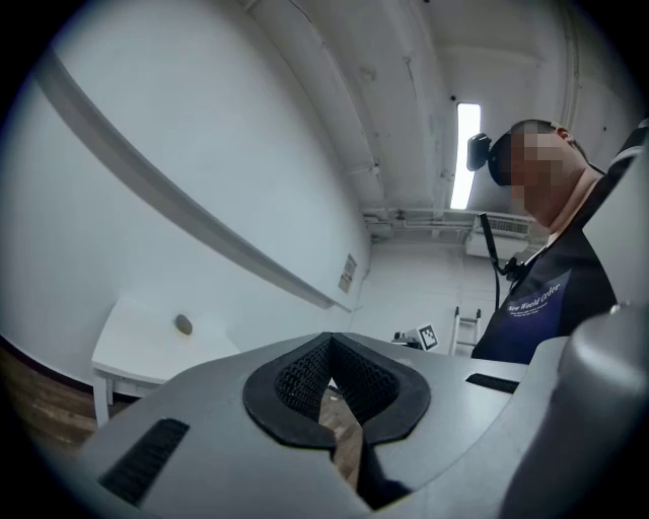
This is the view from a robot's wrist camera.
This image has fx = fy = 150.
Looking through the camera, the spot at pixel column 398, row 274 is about 2.9 m away.
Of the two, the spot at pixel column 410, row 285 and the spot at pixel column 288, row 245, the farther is the spot at pixel column 410, row 285.
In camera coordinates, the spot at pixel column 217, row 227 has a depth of 1.0 m.
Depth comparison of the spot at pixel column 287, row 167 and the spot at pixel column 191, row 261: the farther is the spot at pixel column 287, row 167.
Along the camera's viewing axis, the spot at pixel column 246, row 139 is 0.9 m out.
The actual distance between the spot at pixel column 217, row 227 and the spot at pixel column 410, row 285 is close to 3.1 m.
